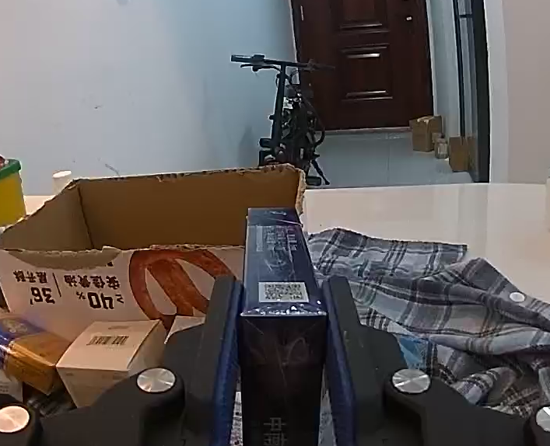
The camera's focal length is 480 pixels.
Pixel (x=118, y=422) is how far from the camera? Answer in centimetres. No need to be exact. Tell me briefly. Close to 7 cm.
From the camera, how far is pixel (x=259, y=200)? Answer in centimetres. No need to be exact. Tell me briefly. 38 cm from the camera.
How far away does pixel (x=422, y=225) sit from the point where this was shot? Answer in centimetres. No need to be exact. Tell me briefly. Close to 49 cm.
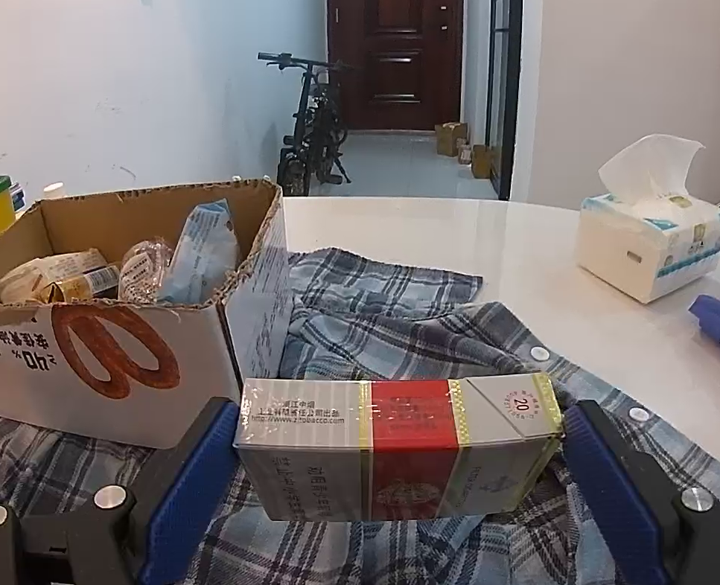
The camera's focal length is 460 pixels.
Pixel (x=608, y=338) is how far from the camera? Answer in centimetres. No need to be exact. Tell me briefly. Close to 29 cm.
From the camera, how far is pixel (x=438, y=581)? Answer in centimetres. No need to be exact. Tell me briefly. 14 cm from the camera.
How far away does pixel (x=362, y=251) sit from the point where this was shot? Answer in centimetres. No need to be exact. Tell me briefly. Close to 42 cm.
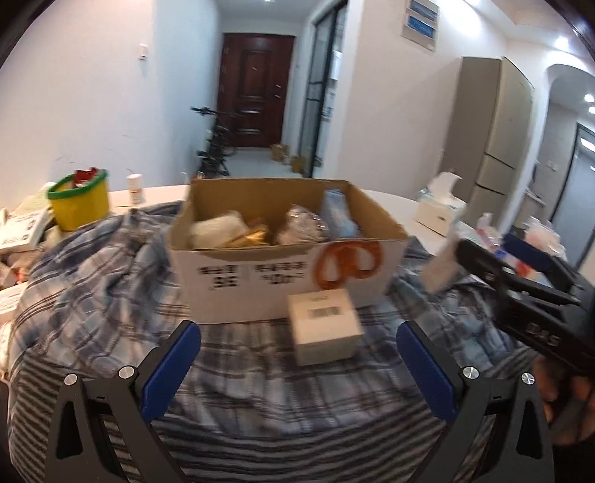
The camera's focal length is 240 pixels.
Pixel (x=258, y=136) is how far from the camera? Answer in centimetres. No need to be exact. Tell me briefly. Close to 382 cm.
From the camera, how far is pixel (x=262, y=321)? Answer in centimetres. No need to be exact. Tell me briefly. 22 cm from the camera.
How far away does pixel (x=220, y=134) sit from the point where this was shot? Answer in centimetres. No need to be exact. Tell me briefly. Close to 215 cm.
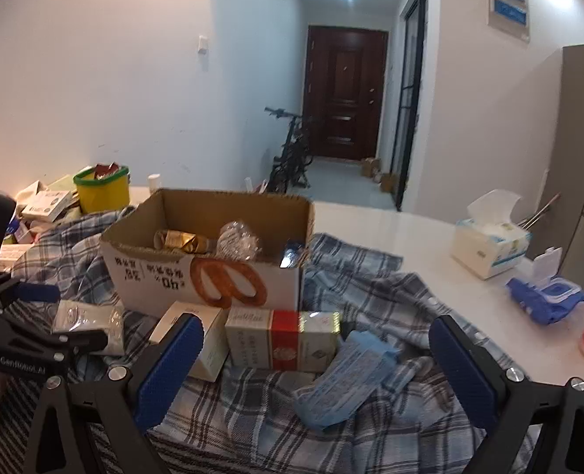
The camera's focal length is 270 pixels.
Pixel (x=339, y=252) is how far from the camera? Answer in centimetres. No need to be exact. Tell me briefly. Close to 40 cm.
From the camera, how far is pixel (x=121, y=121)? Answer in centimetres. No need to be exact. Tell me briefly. 79 cm from the camera.
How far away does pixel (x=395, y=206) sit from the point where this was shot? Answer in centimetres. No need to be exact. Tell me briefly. Close to 257 cm.
